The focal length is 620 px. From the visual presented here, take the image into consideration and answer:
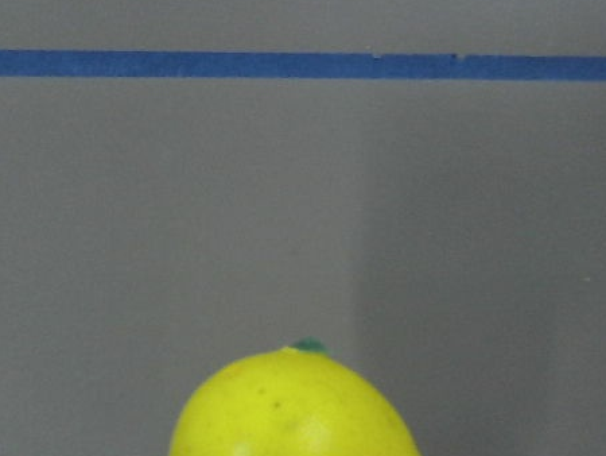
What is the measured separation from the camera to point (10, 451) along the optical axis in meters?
0.250

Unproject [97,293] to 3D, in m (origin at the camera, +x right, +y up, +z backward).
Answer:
(-0.086, -0.027, -0.257)

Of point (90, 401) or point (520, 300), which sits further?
point (520, 300)

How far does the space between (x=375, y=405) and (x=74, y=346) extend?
153 millimetres

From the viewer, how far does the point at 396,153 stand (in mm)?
277

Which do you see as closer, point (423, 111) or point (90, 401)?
point (90, 401)

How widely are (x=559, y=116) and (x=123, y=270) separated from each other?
0.202 metres

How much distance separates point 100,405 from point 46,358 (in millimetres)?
30

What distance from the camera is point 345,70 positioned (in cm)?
27.0

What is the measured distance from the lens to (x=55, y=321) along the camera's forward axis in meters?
0.254

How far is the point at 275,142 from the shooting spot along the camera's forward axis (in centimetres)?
26.6

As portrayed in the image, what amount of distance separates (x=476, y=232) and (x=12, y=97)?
0.673 feet

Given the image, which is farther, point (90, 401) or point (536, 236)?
point (536, 236)

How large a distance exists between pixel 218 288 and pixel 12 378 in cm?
9.3

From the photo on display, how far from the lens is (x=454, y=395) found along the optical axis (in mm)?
271

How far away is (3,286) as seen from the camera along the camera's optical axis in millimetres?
253

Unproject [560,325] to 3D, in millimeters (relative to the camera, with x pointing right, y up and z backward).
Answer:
(110, -42, -277)

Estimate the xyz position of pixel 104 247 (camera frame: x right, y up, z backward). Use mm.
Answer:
(-84, -8, -258)

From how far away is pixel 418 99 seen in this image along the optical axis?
27.3 cm

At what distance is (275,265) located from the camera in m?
0.265

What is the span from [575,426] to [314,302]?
12.4cm
